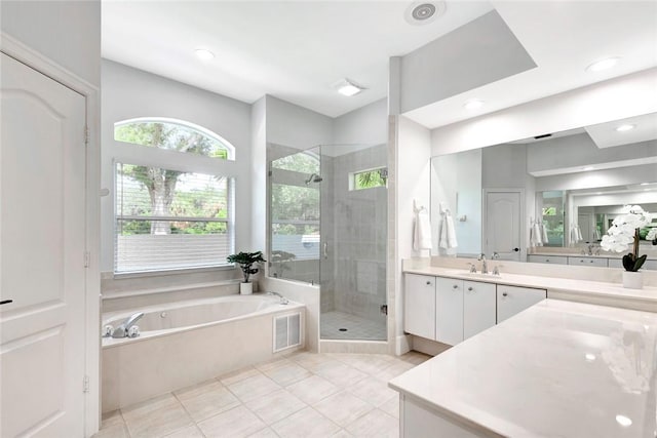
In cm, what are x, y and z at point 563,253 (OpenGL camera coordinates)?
(207, -31, -262)

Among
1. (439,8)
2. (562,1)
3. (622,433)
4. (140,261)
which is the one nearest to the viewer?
(622,433)

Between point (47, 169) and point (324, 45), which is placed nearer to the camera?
point (47, 169)

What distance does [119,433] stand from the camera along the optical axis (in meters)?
1.91

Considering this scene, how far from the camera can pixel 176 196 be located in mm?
3592

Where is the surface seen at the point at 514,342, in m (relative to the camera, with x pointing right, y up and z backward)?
(0.76, -0.50, -1.21)

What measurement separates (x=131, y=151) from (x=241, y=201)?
4.54 ft

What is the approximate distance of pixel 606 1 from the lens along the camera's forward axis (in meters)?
1.56

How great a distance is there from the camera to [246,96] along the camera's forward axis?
405cm

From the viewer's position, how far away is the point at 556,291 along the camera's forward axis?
2166 mm

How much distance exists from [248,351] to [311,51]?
302cm

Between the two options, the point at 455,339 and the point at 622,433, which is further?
the point at 455,339

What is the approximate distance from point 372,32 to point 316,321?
2.91 metres

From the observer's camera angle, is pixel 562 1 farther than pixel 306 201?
No

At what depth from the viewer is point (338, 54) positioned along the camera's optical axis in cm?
304

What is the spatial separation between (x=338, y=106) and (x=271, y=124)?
104 cm

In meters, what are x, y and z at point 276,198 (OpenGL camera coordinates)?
(-0.69, 0.27, -3.94)

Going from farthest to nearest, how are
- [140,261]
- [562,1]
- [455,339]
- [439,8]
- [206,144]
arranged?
1. [206,144]
2. [140,261]
3. [455,339]
4. [439,8]
5. [562,1]

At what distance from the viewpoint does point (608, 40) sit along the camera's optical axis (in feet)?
6.07

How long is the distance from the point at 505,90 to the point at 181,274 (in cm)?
388

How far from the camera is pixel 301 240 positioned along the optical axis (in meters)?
3.79

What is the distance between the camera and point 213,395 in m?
2.36

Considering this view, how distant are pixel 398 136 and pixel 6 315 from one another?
3.13 meters
